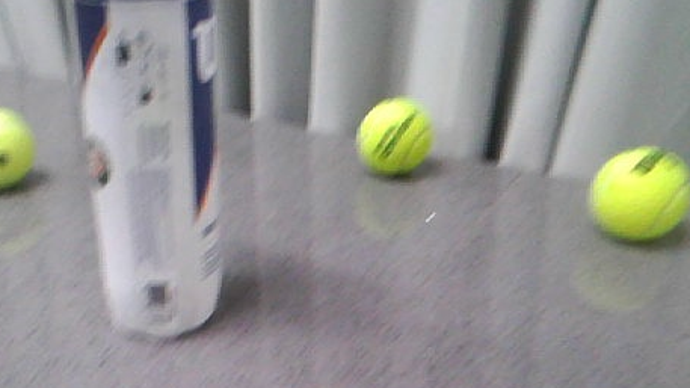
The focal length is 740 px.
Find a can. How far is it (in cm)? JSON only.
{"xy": [144, 8], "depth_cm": 35.6}
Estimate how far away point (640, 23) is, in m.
0.592
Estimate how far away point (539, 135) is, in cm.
67.5
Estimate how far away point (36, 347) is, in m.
0.465
